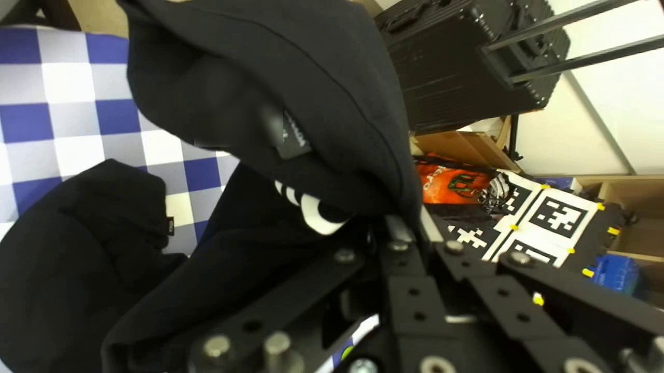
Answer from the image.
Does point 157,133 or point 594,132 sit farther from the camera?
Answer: point 594,132
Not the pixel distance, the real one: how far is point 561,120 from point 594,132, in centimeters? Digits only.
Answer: 12
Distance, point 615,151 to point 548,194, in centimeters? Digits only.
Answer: 29
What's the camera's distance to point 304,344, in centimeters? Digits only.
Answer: 10
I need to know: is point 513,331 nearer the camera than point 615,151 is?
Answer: yes
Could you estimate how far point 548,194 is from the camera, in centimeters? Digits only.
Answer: 154
